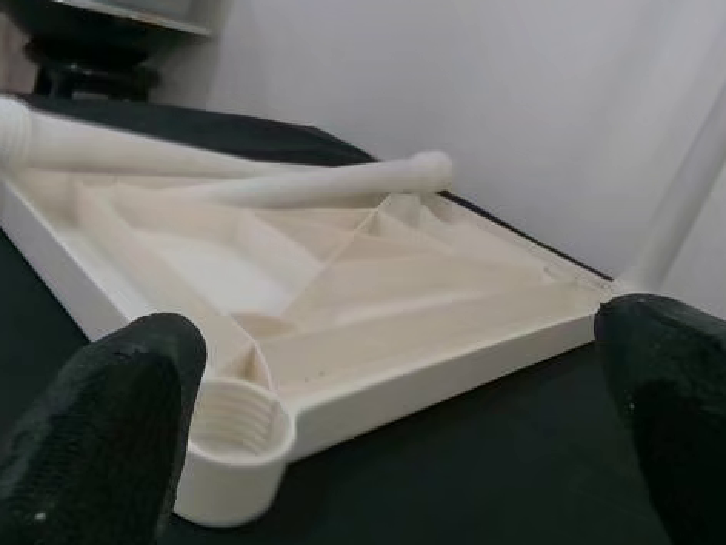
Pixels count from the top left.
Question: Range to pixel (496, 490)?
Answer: 12.5 in

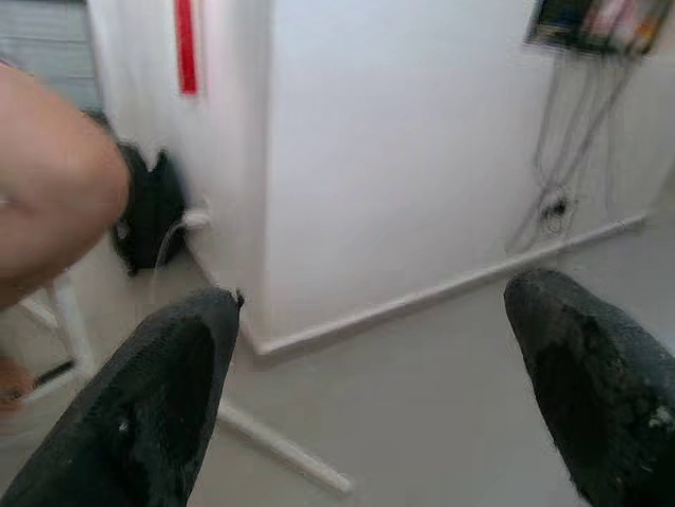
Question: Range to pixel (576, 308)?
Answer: 2.9 in

